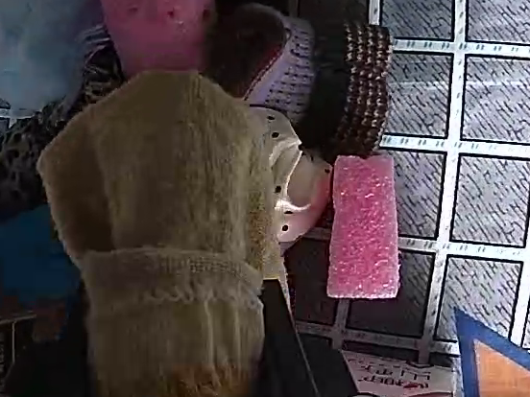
Input: Which edge should a side-to-side scan start from, left or right, if the pink foam block at (159,11) is meant to come ahead of the pink sponge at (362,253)?
Output: left
Input: To drag the pink foam block at (159,11) toward the middle of the image, which side of it do you hold, right or left?
Output: right
